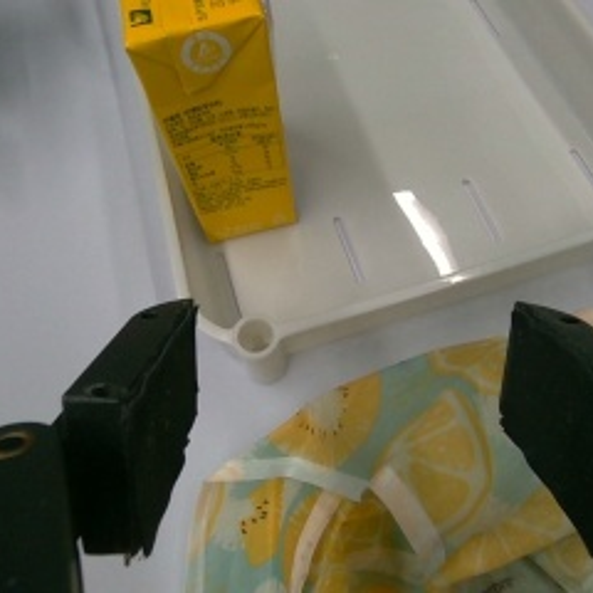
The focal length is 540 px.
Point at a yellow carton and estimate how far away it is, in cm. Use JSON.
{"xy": [196, 40], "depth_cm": 15.2}
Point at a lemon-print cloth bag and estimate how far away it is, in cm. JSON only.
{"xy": [384, 497], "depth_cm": 13.3}
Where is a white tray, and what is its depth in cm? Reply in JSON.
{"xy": [492, 161], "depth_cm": 25.6}
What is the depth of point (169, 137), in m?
0.181
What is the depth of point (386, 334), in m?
0.224
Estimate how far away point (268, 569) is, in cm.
18.5
